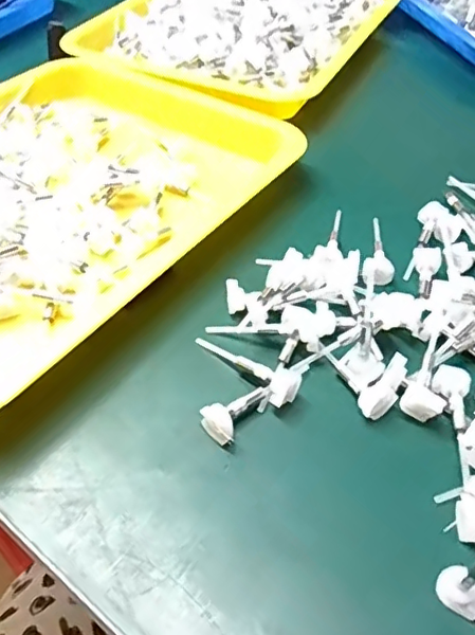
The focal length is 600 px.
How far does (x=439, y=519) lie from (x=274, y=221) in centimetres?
22.6

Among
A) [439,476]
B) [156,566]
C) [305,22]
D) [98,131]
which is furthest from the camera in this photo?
[305,22]

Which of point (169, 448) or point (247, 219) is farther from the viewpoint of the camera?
point (247, 219)

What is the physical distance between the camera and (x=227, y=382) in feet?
1.06

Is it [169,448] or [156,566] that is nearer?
[156,566]

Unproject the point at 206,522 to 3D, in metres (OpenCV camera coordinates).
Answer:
(-0.014, 0.091, 0.268)

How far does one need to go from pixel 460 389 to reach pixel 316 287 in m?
0.10

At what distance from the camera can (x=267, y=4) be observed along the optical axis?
1.950 feet

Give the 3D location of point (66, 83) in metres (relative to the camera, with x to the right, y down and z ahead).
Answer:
(-0.153, -0.209, 0.530)

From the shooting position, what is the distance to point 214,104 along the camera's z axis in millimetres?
529

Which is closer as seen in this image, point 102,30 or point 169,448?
point 169,448

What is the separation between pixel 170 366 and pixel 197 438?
0.05m

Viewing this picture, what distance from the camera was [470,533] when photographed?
0.847 feet

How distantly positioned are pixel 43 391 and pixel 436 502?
203mm

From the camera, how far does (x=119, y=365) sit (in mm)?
329

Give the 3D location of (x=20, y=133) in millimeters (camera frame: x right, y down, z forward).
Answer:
(-175, -148, 480)

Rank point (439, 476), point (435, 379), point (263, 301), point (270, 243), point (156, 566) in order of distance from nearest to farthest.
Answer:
point (156, 566), point (439, 476), point (435, 379), point (263, 301), point (270, 243)

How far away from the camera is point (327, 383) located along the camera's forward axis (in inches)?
12.71

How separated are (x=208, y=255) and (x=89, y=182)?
0.372 feet

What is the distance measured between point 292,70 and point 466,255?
279mm

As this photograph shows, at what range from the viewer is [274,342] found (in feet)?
1.09

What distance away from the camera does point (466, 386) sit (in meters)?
0.31

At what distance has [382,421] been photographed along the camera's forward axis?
30.7 centimetres
